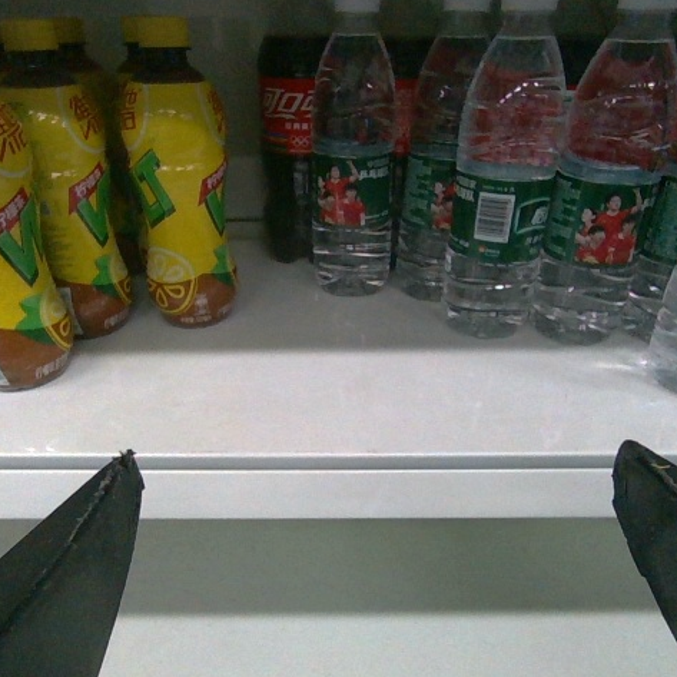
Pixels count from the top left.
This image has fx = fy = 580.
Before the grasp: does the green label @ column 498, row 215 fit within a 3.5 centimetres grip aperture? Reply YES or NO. NO
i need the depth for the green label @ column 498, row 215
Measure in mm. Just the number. 369
